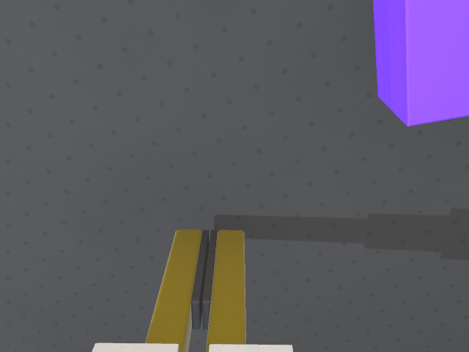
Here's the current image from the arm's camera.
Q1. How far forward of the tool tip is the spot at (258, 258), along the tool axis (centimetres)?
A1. 1.1 centimetres

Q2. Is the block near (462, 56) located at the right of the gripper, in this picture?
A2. Yes

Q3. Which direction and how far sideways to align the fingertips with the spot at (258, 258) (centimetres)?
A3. 1.9 centimetres to the right

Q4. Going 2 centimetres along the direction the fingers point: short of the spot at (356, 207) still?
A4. No

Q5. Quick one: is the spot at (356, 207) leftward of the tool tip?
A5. No

